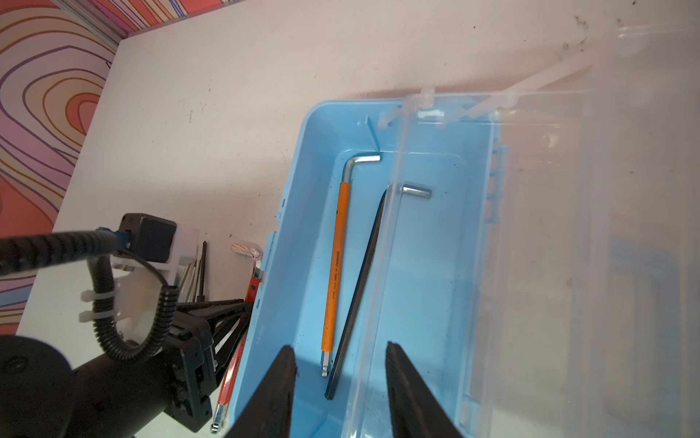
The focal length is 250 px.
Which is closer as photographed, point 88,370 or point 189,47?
point 88,370

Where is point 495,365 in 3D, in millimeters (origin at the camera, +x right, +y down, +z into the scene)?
(125, 108, 192)

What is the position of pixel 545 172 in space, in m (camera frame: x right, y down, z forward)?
(0.181, -0.037, 0.210)

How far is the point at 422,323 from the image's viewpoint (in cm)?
21.5

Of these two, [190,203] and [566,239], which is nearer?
[566,239]

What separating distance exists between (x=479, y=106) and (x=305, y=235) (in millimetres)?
173

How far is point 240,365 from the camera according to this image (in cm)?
19.2

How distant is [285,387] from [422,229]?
0.619ft

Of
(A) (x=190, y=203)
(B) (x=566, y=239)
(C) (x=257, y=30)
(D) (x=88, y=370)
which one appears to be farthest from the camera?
(C) (x=257, y=30)

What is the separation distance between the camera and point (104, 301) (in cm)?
16.0

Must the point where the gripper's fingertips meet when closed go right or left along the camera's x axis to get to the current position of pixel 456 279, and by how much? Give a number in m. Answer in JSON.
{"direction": "right", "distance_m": 0.106}

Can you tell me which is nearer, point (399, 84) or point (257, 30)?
point (399, 84)

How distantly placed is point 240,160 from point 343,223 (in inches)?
7.25

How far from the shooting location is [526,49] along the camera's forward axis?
24.0cm

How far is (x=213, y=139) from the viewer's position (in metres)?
0.372

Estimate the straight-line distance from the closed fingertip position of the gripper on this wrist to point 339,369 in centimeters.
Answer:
15.8

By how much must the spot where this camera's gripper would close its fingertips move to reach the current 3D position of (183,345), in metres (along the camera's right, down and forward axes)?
(-0.104, 0.032, 0.075)

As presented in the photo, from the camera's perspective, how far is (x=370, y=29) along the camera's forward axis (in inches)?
12.37

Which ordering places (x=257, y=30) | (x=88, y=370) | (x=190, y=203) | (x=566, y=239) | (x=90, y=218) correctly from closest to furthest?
1. (x=88, y=370)
2. (x=566, y=239)
3. (x=190, y=203)
4. (x=257, y=30)
5. (x=90, y=218)

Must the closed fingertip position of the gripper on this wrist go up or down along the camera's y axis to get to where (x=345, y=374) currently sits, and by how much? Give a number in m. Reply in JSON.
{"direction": "down", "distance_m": 0.086}

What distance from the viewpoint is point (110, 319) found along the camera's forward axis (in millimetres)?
162

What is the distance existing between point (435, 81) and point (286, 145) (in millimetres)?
188

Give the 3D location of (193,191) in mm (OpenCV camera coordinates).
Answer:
(-211, -37, 362)

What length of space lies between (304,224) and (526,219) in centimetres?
19.6

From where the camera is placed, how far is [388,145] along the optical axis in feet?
0.826

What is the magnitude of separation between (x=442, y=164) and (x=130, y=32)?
783 mm

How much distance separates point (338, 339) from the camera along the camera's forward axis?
23.8 cm
